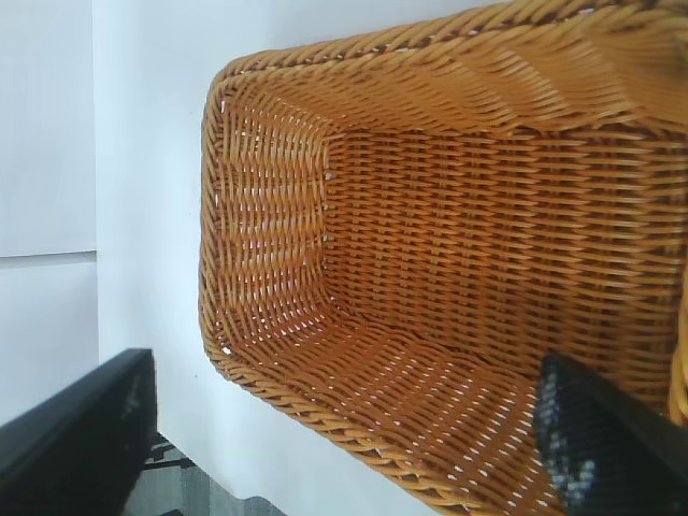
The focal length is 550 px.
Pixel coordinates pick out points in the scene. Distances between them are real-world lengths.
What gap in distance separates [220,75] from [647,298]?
0.241 meters

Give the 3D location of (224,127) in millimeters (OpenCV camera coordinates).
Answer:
(-73, -70, 327)

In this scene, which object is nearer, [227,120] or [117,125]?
[227,120]

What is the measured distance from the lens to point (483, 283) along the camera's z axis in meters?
0.283

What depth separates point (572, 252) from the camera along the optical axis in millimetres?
251

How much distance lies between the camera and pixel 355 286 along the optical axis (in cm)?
35.0

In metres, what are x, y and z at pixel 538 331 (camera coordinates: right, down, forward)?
(0.090, 0.041, 0.262)

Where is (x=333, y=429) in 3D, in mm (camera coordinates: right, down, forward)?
(-7, 87, 261)

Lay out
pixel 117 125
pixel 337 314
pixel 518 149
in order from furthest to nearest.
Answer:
pixel 117 125
pixel 337 314
pixel 518 149

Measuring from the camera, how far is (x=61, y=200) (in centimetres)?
70.6

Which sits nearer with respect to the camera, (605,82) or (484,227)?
(605,82)

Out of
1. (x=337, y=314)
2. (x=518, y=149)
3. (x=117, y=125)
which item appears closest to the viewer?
(x=518, y=149)

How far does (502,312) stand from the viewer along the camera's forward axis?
0.276 meters

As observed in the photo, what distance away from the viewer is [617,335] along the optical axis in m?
0.238

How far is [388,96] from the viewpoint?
26.7cm

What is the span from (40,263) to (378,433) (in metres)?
0.607

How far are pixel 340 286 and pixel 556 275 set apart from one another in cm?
14.6

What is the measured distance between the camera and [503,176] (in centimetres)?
27.3

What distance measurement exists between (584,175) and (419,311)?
116 millimetres

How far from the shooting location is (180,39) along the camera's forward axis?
1.691ft

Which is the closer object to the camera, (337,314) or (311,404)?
(311,404)

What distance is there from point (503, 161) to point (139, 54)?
452mm

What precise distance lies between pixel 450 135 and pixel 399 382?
0.132m
